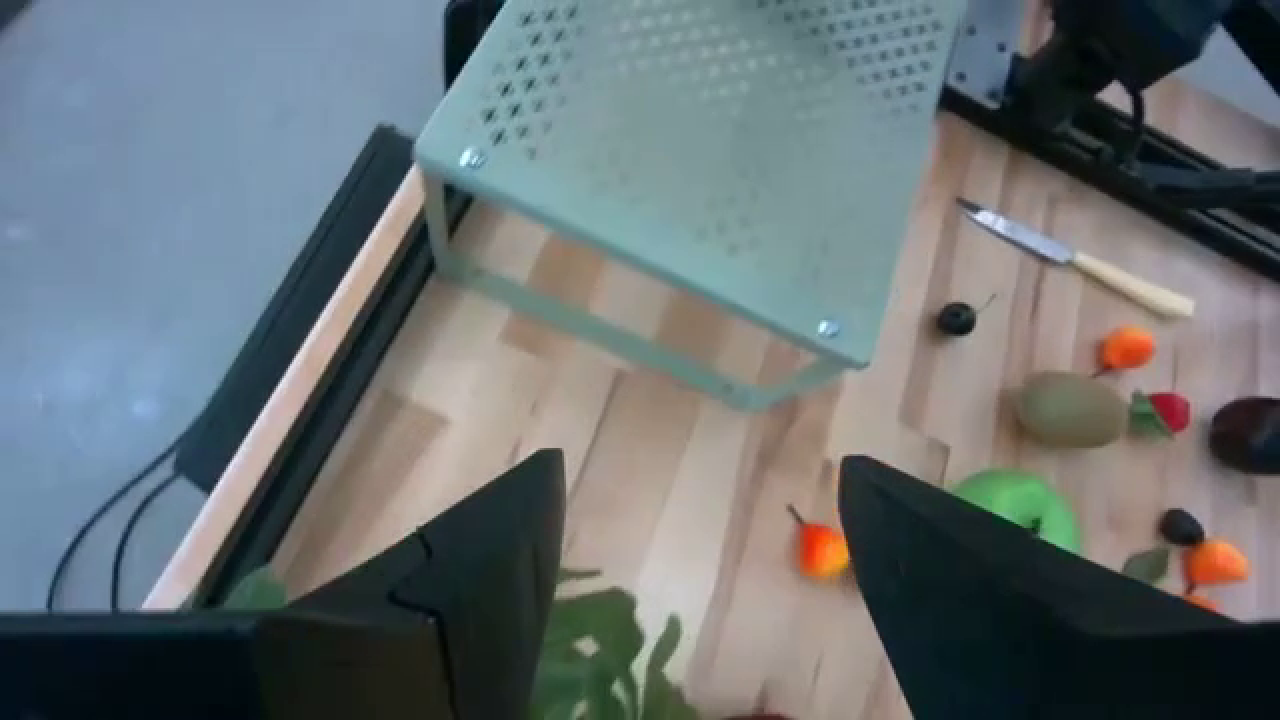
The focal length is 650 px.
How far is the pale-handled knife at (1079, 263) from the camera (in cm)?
54.1
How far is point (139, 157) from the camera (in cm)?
120.4
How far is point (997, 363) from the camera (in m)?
0.473
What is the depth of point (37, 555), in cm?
100.0
